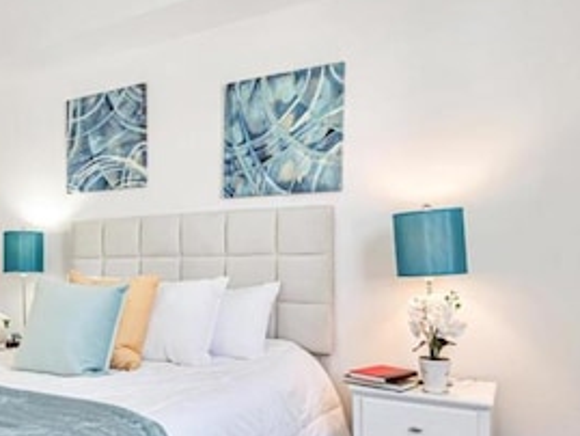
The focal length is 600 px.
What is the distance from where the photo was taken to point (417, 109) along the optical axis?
3.07 meters

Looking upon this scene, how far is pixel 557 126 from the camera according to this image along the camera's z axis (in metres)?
2.87

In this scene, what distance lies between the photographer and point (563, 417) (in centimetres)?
279

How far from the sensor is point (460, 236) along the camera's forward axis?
2693mm

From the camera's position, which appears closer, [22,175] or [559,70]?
[559,70]

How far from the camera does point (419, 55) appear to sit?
308 cm

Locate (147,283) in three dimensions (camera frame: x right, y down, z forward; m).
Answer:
(-0.69, 0.31, 2.81)

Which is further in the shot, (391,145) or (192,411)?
(391,145)

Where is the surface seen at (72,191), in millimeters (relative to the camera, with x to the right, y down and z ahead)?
(-1436, -186, 3768)

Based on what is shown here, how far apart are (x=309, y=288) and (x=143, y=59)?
1.70 meters

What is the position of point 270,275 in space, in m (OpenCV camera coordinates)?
(-0.12, 0.30, 3.16)

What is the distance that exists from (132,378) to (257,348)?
73 cm

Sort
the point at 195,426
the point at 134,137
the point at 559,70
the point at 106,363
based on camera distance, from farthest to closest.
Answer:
the point at 134,137
the point at 559,70
the point at 106,363
the point at 195,426

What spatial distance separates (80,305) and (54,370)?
1.00 ft

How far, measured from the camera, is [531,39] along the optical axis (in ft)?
9.63

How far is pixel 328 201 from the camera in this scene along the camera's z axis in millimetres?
3166

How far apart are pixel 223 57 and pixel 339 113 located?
29.2 inches

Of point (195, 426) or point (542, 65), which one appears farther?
point (542, 65)

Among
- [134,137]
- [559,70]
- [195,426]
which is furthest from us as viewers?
[134,137]

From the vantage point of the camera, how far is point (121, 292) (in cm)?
252

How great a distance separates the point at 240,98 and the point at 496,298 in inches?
62.2

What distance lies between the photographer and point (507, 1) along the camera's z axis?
9.76ft

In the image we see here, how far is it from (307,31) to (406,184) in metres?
0.94
